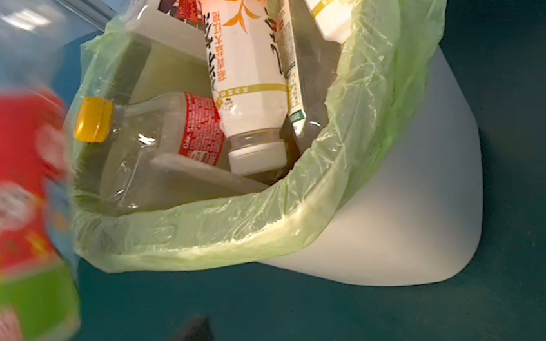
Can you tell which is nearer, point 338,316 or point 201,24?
point 201,24

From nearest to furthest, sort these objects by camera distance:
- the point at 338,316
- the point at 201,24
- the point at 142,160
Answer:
the point at 142,160 < the point at 201,24 < the point at 338,316

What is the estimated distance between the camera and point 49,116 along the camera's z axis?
28.4 cm

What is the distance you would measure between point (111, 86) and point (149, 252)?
0.539 ft

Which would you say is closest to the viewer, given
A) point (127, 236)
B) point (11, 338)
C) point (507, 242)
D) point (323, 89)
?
point (11, 338)

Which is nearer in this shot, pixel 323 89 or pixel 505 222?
pixel 323 89

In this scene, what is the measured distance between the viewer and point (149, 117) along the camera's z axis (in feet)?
1.19

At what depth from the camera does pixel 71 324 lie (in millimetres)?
278

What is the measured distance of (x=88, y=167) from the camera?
14.12 inches

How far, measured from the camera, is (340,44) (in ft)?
0.98

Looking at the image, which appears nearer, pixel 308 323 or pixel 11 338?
pixel 11 338

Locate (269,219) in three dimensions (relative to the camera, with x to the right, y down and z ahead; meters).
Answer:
(0.001, 0.020, 0.220)

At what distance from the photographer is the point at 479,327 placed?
0.41m

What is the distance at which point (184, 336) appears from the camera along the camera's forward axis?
10.0 centimetres

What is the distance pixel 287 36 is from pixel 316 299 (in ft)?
1.05

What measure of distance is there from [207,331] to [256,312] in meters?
0.51

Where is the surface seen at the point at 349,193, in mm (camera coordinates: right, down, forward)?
(40, 10, 223)

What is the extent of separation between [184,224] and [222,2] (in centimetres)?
15.8

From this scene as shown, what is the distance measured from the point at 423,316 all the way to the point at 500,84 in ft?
0.85

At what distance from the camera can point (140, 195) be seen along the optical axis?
337 millimetres

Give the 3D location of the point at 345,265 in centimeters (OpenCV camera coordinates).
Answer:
(6.1, 6.9, 35.8)

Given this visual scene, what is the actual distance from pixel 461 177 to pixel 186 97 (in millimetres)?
243

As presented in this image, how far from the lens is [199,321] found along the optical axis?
10.9cm
